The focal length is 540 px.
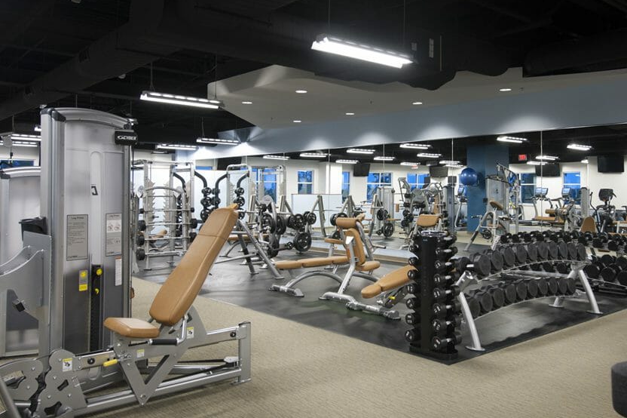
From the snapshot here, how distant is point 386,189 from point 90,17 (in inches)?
217

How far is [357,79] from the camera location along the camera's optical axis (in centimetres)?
713

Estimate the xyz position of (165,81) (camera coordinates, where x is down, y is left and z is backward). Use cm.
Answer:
(-253, 292, -1073)

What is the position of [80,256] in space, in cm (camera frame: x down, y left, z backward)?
(28, 136, -320)

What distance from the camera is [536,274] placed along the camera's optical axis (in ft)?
17.9

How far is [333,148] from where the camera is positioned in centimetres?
1074

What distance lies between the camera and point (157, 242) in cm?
1111

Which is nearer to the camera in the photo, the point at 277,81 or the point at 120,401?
the point at 120,401

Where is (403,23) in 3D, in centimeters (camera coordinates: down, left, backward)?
(-199, -97, -571)

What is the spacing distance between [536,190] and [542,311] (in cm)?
288

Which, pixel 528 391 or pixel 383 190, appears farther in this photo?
pixel 383 190

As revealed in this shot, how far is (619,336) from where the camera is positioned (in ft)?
14.0

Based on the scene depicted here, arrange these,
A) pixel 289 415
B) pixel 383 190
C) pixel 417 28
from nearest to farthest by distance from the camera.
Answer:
1. pixel 289 415
2. pixel 417 28
3. pixel 383 190

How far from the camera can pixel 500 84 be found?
7.35m

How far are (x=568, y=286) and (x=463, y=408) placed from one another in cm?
274

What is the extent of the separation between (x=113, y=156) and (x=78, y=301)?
88 cm

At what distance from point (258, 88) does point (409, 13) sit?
2.81 m

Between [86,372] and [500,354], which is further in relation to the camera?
[500,354]

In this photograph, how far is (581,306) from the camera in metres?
5.36

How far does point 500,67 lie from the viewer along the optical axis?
258 inches

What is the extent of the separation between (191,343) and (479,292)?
93.7 inches

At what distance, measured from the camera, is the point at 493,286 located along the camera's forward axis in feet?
14.6

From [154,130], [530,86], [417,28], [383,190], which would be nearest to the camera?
[417,28]
